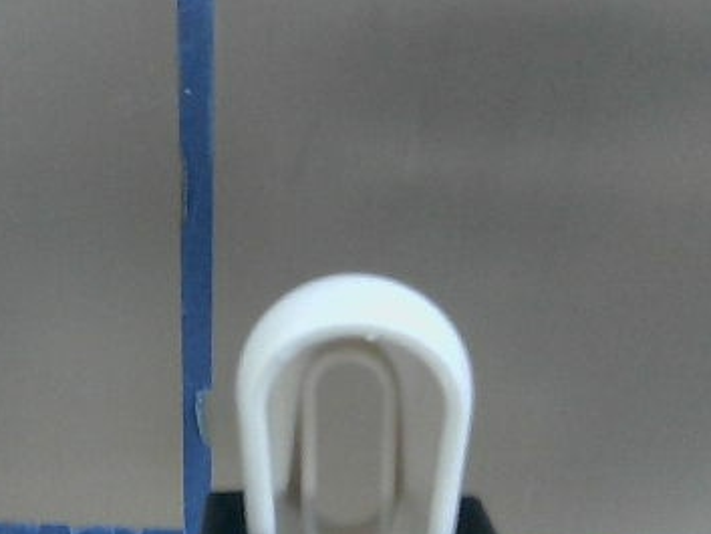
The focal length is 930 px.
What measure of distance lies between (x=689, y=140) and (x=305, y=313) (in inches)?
7.53

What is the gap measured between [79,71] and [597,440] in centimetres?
20.4

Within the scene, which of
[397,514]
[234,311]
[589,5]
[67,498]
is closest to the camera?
[397,514]

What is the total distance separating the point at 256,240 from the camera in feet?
0.939

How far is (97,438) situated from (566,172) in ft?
0.573

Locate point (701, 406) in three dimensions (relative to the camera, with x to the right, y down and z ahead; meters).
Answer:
(0.114, 0.046, 0.316)

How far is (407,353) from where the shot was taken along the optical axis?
0.437ft

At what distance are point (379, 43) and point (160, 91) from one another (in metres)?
0.064

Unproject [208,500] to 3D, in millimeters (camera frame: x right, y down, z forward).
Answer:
(-23, 36, 140)

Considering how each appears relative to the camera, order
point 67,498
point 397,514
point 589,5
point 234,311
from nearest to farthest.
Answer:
point 397,514 → point 589,5 → point 234,311 → point 67,498

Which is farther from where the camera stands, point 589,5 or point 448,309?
point 448,309

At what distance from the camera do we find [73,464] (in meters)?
0.313

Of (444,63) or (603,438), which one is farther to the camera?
(603,438)

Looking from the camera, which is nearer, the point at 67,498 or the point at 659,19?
the point at 659,19

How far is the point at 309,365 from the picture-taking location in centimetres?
13.3

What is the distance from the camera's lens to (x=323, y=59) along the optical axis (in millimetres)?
268

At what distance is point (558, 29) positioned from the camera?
0.269m

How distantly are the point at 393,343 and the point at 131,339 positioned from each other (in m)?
0.182

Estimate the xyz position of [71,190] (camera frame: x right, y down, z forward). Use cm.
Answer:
(-8.6, -2.3, 27.7)

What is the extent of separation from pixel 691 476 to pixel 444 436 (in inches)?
8.84

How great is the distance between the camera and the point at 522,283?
297mm

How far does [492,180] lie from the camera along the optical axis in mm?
284

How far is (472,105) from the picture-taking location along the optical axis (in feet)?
0.904
